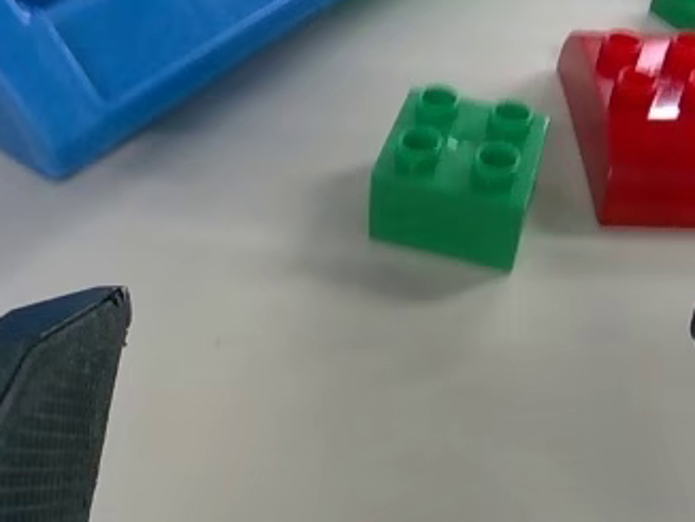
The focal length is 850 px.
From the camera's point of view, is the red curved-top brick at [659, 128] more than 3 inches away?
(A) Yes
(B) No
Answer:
A
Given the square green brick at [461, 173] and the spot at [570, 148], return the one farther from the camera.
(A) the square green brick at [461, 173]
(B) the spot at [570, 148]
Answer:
B
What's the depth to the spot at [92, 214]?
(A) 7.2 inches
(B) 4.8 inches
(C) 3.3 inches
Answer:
A
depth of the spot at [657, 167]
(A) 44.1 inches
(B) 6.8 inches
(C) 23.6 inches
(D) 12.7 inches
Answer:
B
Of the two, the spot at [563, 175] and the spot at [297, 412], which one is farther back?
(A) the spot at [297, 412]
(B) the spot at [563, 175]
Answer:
B
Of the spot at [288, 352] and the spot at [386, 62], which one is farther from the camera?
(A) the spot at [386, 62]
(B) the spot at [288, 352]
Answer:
A
